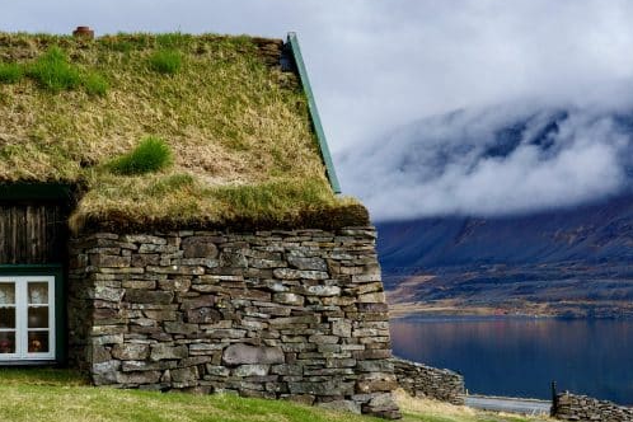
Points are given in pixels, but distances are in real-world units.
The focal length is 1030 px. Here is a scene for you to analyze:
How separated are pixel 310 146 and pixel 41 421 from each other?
1281 centimetres

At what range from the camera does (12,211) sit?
83.8ft

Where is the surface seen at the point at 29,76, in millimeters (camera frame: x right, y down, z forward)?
(-8096, -3812, 28642)

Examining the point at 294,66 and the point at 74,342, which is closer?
the point at 74,342

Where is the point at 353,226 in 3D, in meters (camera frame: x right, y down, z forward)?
(0.87, 0.38, 24.71)

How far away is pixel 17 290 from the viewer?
81.7 ft

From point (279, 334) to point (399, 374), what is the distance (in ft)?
98.6

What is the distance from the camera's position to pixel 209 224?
934 inches

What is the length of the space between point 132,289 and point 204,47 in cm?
1070

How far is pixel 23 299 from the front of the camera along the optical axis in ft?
81.9

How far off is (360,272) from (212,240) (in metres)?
3.57

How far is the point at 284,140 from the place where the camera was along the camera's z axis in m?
28.3

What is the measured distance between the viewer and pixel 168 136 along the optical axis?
90.2ft

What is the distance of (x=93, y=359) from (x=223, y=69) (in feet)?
37.2

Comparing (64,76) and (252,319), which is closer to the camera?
(252,319)

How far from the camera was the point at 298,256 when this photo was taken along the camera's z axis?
24.1 m

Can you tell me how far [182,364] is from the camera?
75.5 feet

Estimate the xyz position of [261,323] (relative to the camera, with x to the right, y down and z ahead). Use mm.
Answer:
(-1273, 2590, 23654)

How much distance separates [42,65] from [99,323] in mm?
9499

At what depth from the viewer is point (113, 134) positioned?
1065 inches

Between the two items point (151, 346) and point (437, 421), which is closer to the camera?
point (151, 346)
